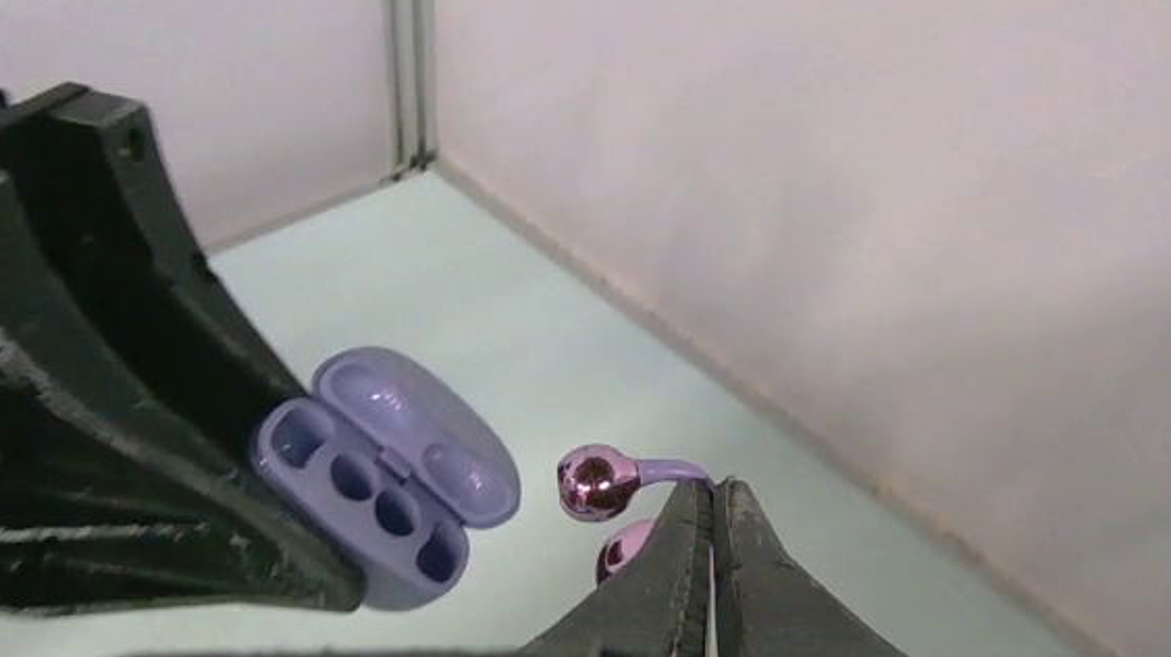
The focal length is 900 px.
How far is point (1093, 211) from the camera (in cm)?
49.4
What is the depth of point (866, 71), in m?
0.540
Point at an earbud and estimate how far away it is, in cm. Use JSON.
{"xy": [602, 477], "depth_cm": 14.6}
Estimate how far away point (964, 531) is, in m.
0.665
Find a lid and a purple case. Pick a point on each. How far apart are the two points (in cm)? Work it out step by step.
Lid: at (441, 448), depth ≈ 23.0 cm
Purple case: at (381, 456), depth ≈ 22.5 cm
Difference across the image ≈ 1.4 cm
Depth difference = 23.0 - 22.5 = 0.5 cm
Straight-line distance = √(difference across the image² + depth difference²) = √(1.4² + 0.5²) = 1.5 cm
